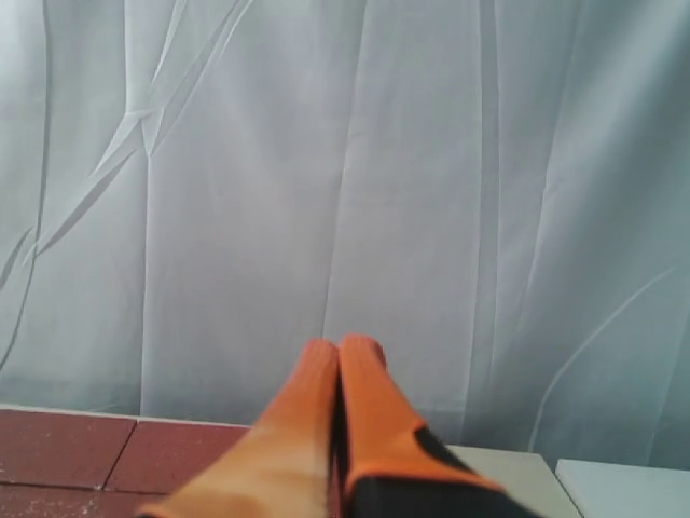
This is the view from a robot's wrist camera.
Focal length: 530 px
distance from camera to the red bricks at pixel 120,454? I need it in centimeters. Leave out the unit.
56.6
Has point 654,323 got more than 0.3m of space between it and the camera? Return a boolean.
True
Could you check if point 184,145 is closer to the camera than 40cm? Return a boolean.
False
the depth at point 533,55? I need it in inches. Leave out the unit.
25.4
